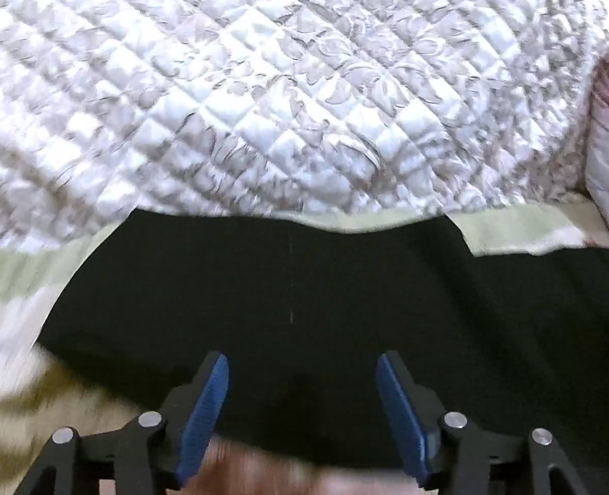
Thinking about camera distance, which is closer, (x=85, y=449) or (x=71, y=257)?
(x=85, y=449)

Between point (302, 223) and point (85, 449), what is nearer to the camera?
point (85, 449)

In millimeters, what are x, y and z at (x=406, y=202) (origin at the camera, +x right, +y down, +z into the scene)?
(109, -49, 324)

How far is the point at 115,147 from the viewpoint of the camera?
0.234 meters

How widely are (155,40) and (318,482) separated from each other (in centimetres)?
33.8

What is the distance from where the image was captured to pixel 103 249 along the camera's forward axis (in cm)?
20.5

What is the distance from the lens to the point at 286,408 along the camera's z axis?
15.5 centimetres

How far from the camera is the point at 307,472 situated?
0.132 meters

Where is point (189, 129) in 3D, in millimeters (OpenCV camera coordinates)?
(-97, -102, 241)

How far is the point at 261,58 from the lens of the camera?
0.773ft

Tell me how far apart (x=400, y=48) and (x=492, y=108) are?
120 mm

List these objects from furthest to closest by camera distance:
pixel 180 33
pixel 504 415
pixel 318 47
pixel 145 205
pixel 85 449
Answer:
pixel 145 205 > pixel 318 47 > pixel 180 33 > pixel 504 415 > pixel 85 449

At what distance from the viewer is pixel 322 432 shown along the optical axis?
146 millimetres

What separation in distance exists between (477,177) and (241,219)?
0.276 metres

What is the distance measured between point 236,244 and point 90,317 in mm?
117

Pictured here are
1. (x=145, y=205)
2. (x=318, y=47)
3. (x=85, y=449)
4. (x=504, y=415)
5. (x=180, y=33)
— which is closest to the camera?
(x=85, y=449)

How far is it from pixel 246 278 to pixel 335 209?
0.134 meters

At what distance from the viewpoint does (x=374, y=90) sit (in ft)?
0.843

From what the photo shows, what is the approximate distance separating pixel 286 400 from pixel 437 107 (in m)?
0.278

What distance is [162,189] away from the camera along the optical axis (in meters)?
0.265

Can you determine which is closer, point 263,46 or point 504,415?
point 504,415

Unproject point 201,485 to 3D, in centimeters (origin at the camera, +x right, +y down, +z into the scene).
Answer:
(-5.2, 11.8, 11.8)

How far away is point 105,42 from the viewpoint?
0.624 ft
